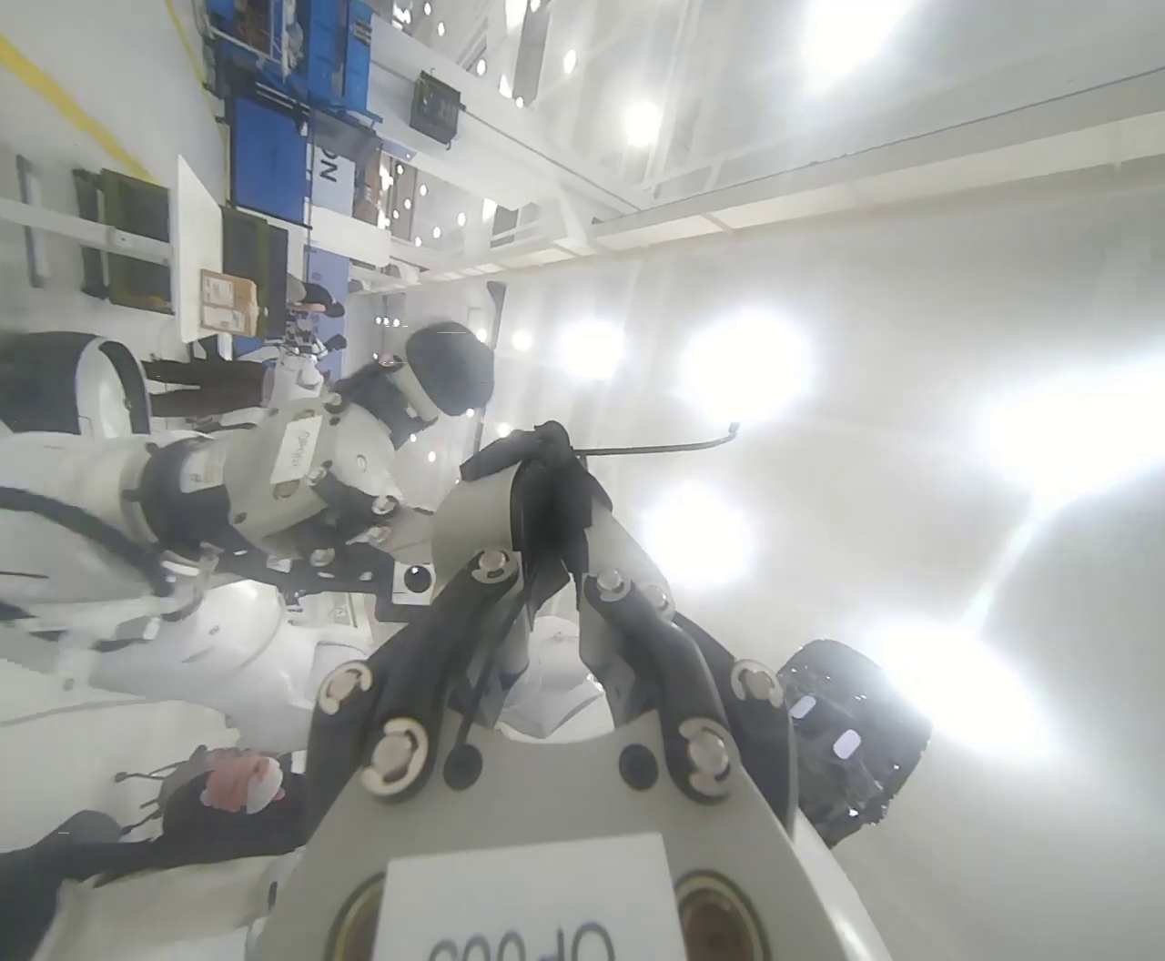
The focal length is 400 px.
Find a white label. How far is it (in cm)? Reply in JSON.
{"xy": [601, 899], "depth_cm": 5.2}
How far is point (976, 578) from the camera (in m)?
1.67
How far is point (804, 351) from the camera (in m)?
2.23
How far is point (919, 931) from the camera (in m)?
1.78
